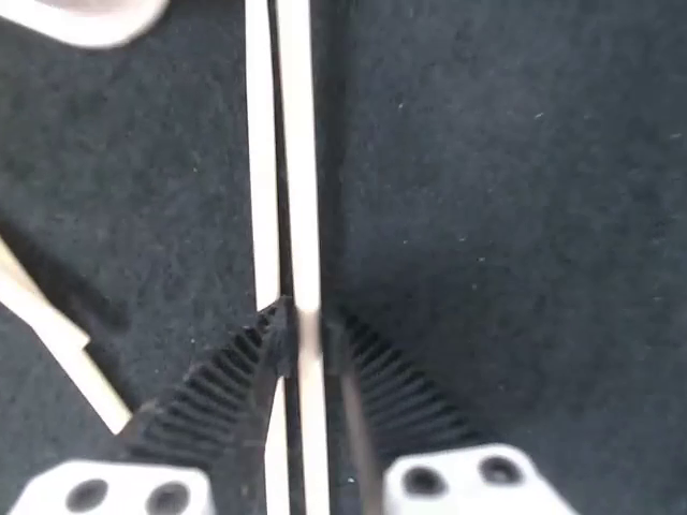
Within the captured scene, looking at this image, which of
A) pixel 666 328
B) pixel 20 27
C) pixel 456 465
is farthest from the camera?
pixel 666 328

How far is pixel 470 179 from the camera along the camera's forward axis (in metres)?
0.120

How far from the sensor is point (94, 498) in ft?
0.241

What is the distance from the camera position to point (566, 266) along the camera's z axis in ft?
0.413

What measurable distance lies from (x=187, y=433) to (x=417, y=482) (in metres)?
0.040

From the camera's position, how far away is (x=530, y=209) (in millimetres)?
122

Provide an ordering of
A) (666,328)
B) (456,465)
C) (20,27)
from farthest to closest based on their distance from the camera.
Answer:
(666,328) > (20,27) > (456,465)

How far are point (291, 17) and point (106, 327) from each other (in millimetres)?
87

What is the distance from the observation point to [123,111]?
0.371 ft

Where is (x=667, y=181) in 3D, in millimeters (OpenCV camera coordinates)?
(82, -17, 122)

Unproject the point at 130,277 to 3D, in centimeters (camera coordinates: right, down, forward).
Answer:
(-5.1, 0.6, 12.1)

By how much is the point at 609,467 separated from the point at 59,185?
0.165 m

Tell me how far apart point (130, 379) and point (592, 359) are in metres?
0.122

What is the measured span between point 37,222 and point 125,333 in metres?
0.034

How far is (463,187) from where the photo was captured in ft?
0.395

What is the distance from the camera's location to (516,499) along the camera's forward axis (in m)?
0.073

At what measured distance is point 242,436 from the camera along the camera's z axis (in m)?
0.088

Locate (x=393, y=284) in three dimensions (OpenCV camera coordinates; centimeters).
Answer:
(1.4, 0.9, 12.5)

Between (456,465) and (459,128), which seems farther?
(459,128)

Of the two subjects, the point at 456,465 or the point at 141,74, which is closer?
the point at 456,465

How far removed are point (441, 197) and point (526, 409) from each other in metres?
0.064

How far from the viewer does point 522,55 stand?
114mm
